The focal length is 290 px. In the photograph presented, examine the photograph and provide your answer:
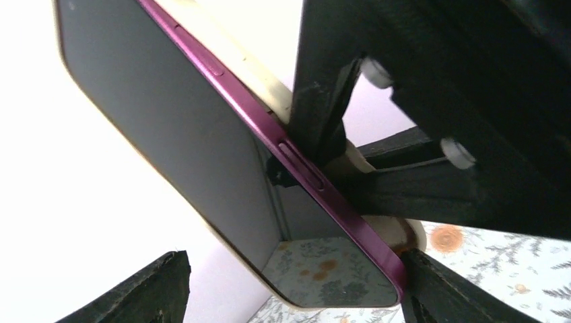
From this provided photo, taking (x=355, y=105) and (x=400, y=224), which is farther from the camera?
(x=355, y=105)

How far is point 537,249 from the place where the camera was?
32.9 cm

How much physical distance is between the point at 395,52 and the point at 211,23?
0.056 metres

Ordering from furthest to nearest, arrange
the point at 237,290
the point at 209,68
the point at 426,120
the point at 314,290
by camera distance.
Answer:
the point at 237,290 > the point at 314,290 > the point at 209,68 > the point at 426,120

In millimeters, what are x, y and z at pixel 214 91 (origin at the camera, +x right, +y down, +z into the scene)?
(-19, -19, 78)

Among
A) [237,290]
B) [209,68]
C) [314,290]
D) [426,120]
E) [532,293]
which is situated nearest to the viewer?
[426,120]

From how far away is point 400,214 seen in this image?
2.86 inches

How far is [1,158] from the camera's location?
0.274 meters

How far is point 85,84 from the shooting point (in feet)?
0.416

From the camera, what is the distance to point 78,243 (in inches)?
12.83

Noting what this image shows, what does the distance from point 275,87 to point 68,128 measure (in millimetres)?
305

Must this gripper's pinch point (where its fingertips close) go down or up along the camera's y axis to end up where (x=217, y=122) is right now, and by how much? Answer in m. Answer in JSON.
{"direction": "up", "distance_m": 0.046}

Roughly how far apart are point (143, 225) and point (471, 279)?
1.315 feet

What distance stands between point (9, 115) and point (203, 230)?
0.238 m

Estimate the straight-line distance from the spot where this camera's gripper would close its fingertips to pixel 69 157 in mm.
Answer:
308

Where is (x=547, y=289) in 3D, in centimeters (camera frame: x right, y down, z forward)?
(27.2, 13.5, 30.1)

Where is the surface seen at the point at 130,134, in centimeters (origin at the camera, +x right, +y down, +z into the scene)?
(-7.1, -1.2, 13.2)

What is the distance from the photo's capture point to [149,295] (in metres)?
0.071

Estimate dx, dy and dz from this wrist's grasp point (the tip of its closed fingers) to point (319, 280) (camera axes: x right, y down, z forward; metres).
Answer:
(0.010, 0.007, 0.005)

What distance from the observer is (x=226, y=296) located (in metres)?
0.452

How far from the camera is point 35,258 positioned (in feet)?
1.017

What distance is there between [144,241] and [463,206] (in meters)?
0.383

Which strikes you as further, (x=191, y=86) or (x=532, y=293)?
(x=532, y=293)

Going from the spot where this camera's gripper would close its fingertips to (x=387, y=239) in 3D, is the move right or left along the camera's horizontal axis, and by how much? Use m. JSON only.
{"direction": "right", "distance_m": 0.028}

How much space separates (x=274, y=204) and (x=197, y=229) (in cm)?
33.4

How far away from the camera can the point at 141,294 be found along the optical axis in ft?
0.222

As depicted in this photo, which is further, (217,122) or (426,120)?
(217,122)
